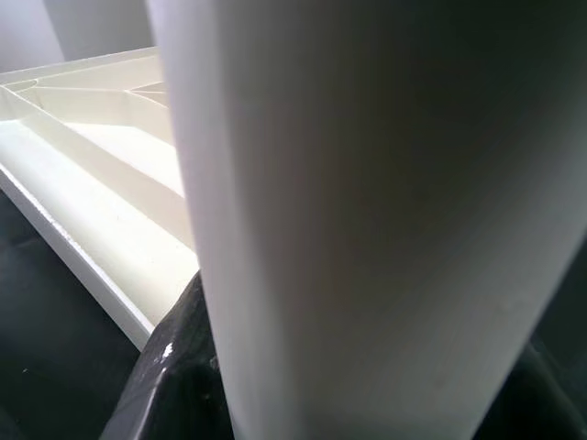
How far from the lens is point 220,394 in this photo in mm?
62

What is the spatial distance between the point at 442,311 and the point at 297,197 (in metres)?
0.03

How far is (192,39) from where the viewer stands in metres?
0.05

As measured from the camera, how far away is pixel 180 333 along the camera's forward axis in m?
0.06

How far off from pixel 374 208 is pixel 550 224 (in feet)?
0.11

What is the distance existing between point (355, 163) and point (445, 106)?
0.01 m

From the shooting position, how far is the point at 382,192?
48 mm

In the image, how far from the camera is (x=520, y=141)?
0.05 metres

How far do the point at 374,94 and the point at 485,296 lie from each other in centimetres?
3.7

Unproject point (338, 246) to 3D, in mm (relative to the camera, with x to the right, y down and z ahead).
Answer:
(6, 4, 51)

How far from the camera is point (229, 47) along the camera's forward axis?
1.80 inches

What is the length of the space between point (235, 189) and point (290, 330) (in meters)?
0.02

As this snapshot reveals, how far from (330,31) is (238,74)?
12 millimetres

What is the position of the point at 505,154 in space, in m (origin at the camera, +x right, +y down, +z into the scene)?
(0.029, -0.008, 0.051)

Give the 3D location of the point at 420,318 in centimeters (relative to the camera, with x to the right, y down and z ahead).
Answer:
(1.9, 1.6, 5.6)

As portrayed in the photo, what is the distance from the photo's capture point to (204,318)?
0.07 metres

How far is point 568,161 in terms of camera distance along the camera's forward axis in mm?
57

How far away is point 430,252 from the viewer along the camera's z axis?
52 millimetres
